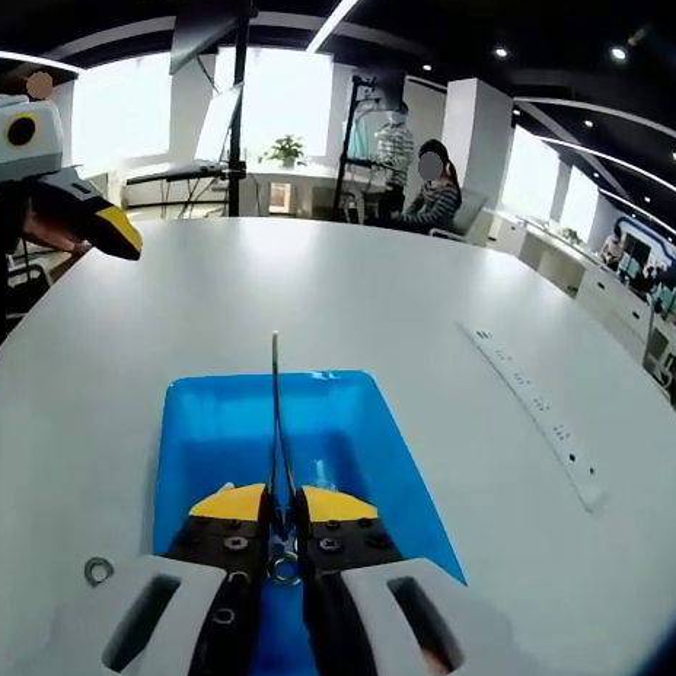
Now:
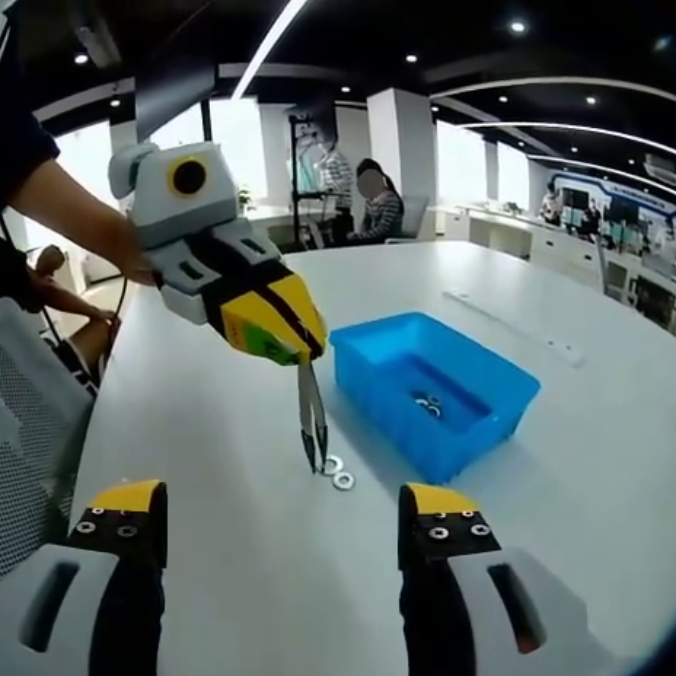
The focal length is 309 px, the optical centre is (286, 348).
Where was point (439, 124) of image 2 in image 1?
[517, 129]
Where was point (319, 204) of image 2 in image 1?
[368, 174]
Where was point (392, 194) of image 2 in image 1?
[452, 184]
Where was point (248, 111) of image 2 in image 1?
[319, 67]
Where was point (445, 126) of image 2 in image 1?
[523, 132]
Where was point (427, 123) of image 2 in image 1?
[505, 124]
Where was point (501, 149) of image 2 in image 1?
[575, 173]
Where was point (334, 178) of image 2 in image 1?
[395, 153]
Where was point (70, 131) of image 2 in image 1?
[132, 57]
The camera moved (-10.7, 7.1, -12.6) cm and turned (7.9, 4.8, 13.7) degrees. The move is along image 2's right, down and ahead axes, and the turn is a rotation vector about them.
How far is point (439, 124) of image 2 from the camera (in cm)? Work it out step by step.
Match in image 1: (517, 129)
Lens distortion: too large to triangulate
Depth: about 359.2 cm
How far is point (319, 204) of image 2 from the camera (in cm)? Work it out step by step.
Match in image 1: (368, 174)
Lens distortion: too large to triangulate
Depth: about 216.0 cm
